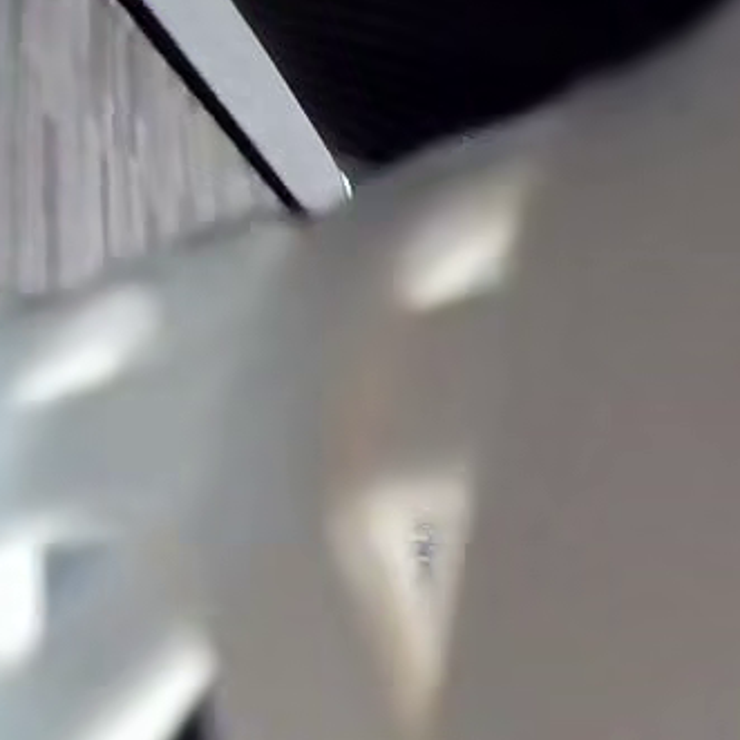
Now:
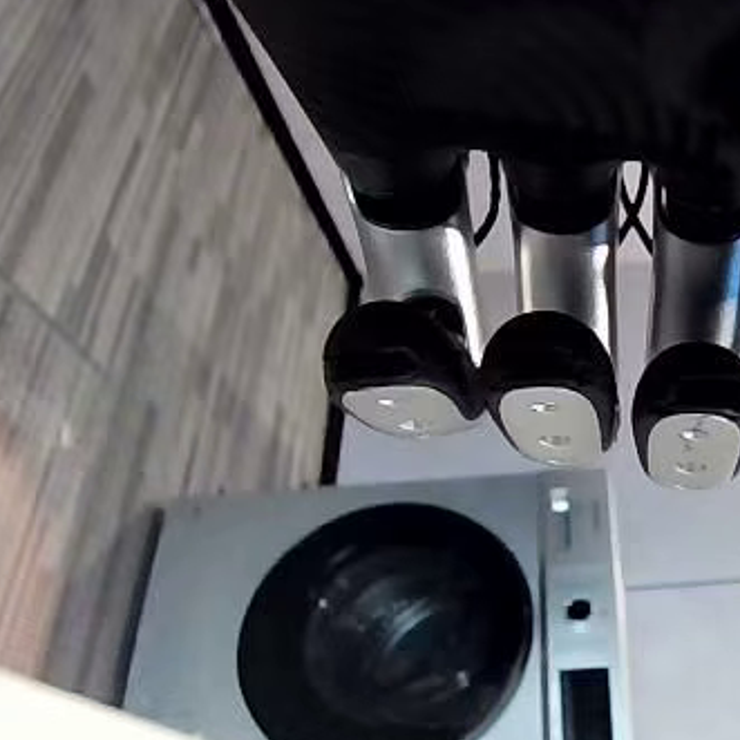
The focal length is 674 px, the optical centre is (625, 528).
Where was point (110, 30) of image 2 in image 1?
[55, 56]
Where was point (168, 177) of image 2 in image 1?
[136, 184]
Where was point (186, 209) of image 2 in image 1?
[157, 210]
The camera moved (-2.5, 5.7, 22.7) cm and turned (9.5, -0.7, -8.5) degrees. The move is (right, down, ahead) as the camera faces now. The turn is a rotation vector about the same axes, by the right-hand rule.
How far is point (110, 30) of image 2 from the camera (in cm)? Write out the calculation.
Match in image 1: (55, 56)
Lens distortion: small
With the camera's turn undone = (55, 56) rotated by (-9.5, 0.7, 8.5) degrees = (185, 143)
Shift in y = 143 − 30 = 113 px
Pixels from centre = 143 − 528 = -385 px
Depth = (focal length × move down − pixels from centre × move ahead) ÷ shift = (674 × 5.7 − (-385) × 22.7) ÷ 113 = (3841.8 − (-8739.5)) ÷ 113 = 12581.3 ÷ 113 = 111.3 cm
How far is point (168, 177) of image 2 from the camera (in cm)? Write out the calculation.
Match in image 1: (136, 184)
Lens distortion: small
With the camera's turn undone = (136, 184) rotated by (-9.5, 0.7, 8.5) degrees = (227, 256)
Shift in y = 256 − 177 = 79 px
Pixels from centre = 256 − 528 = -272 px
Depth = (focal length × move down − pixels from centre × move ahead) ÷ shift = (674 × 5.7 − (-272) × 22.7) ÷ 79 = (3841.8 − (-6174.4)) ÷ 79 = 10016.2 ÷ 79 = 126.8 cm
